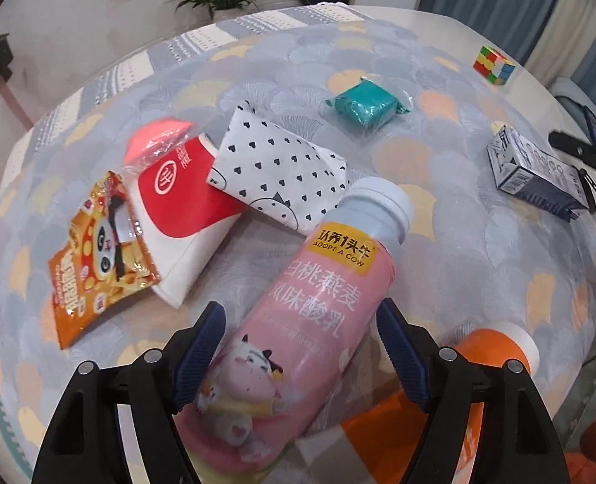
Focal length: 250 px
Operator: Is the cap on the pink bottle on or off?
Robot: It is on
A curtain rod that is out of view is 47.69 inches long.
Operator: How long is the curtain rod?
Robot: The curtain rod is 47.69 inches long.
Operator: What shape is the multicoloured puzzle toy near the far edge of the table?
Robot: It is shaped like a cube.
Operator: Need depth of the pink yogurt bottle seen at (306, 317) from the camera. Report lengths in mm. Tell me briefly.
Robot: The distance from the camera to the pink yogurt bottle seen at (306, 317) is 88 millimeters.
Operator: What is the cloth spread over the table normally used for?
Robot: Covering and protecting the table
